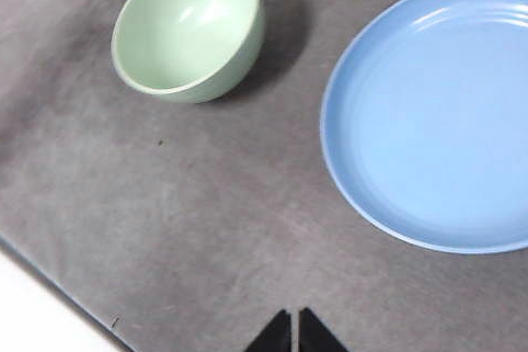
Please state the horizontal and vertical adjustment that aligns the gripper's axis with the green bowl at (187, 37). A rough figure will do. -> Left: 10 cm, up: 5 cm.
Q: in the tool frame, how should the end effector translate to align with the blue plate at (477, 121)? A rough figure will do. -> Right: 13 cm, up: 0 cm.
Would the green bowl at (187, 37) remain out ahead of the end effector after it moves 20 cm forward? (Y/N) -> Y.
